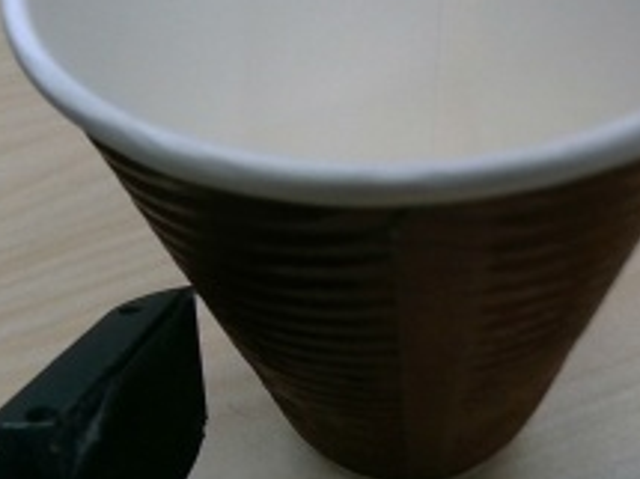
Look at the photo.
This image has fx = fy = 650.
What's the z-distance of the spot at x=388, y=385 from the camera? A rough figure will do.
around 9 centimeters

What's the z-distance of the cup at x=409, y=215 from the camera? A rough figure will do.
around 6 centimeters

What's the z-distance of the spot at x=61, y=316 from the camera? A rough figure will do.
around 18 centimeters

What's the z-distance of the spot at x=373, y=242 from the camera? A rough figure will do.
around 6 centimeters

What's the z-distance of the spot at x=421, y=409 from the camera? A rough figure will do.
around 10 centimeters

